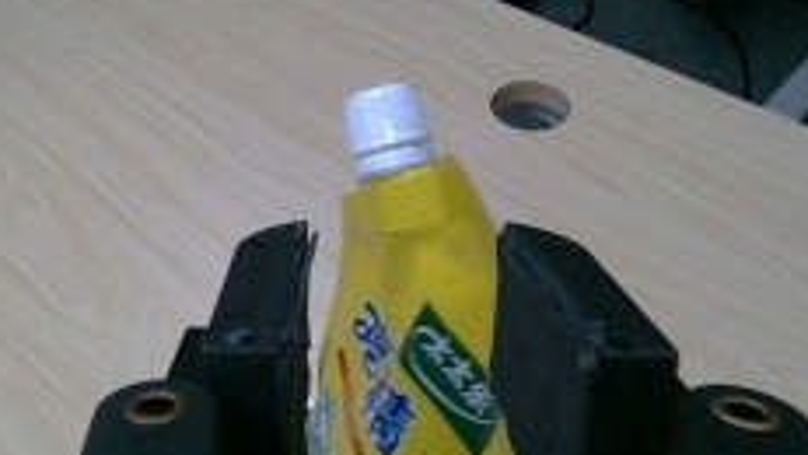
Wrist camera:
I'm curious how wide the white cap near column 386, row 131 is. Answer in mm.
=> Roughly 18 millimeters.
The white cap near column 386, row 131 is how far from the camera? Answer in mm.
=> Roughly 184 millimeters.
